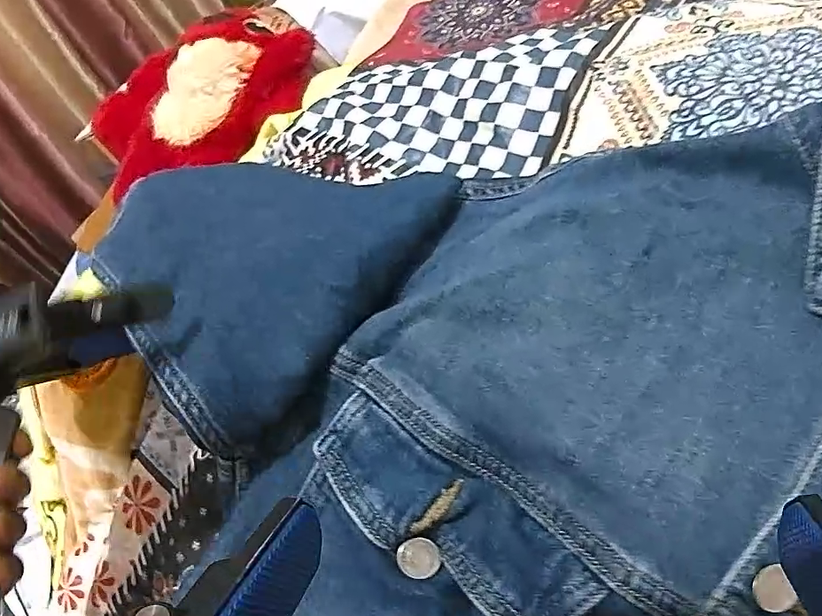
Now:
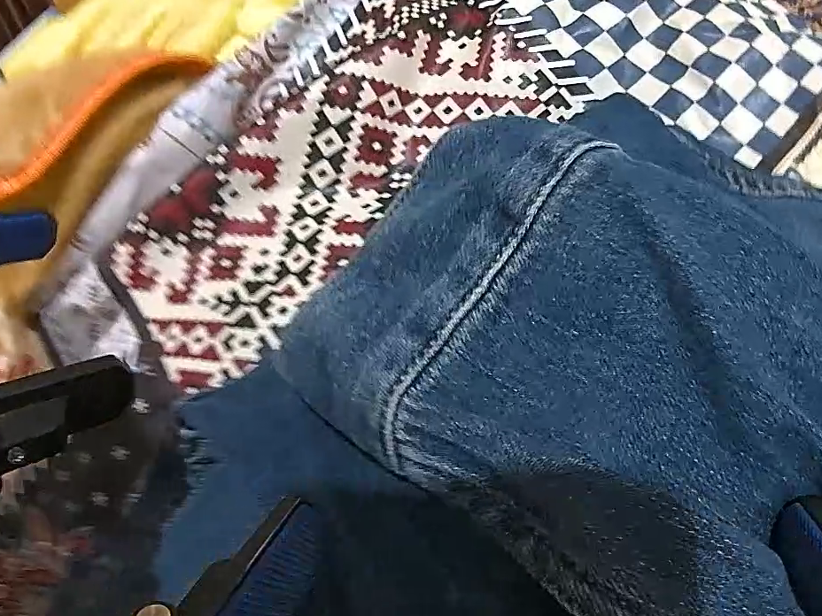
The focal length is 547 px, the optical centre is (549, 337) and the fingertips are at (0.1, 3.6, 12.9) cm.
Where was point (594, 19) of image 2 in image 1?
[410, 123]
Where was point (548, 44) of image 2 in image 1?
[383, 157]
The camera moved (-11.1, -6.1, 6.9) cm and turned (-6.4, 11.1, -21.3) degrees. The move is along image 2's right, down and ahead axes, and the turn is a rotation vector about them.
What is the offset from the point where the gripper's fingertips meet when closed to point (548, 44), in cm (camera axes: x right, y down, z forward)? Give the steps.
Match in image 1: (383, 157)
Lens distortion: large, but it has little effect on this depth
Without the rotation = (383, 157) rotated by (6.4, -11.1, 21.3) degrees = (350, -4)
Disparity in x = 350 − 548 = -198 px
Pixels from centre = 350 − 549 = -199 px
Depth = (focal length × move right − pixels from centre × move ahead) ÷ disparity = (547 × (-11.1) − (-199) × 6.9) ÷ (-198) = (-6071.7 − (-1373.1)) ÷ (-198) = -4698.6 ÷ (-198) = 23.7 cm
Right of the camera ≈ -0.1 cm
Down from the camera ≈ -14.2 cm
From the fingertips = (right, down, depth) − fingertips = (-0.1, -14.2, 23.7) − (0.1, 3.6, 12.9) = (-0.2, -17.8, 10.8) cm
If I closed now, would that point be between the fingertips? no
